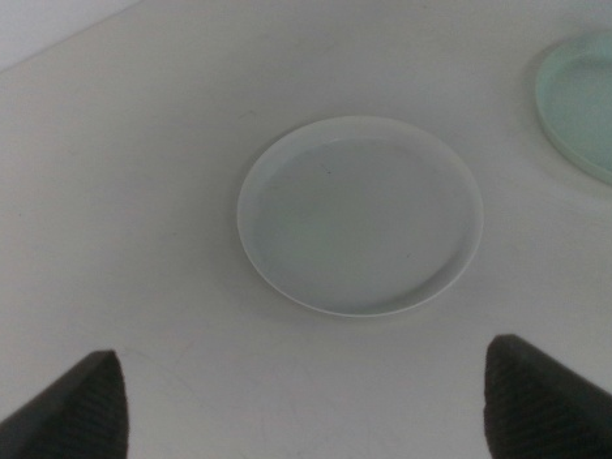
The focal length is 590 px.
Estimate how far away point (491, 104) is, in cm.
54.9
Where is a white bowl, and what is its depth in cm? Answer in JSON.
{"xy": [360, 214], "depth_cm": 46.9}
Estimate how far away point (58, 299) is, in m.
0.45
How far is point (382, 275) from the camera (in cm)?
43.7
